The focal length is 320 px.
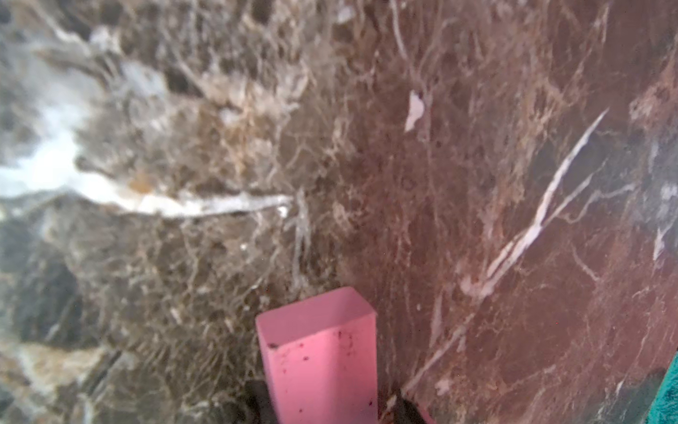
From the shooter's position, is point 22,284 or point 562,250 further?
point 562,250

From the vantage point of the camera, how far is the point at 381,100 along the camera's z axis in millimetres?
85

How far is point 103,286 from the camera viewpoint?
67mm

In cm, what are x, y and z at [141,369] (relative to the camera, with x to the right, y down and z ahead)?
(-4.8, 3.6, 7.5)

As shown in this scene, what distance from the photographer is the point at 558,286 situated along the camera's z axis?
146 mm

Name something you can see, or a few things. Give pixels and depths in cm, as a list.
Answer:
- light pink block (319, 385): 7.2 cm

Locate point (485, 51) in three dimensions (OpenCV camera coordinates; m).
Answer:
(0.041, -0.042, 0.095)

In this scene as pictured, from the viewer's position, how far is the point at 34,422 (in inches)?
2.64

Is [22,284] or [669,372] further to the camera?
[669,372]

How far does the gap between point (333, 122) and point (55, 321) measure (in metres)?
0.074

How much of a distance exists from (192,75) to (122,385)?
0.069 metres

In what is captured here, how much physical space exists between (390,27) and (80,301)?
91mm

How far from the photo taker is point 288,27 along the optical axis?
0.232ft

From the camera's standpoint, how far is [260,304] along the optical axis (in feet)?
0.277

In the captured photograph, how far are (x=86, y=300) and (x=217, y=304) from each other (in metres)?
0.027

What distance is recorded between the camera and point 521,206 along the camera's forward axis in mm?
120

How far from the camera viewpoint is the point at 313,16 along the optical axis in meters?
0.072

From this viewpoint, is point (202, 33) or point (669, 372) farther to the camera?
point (669, 372)
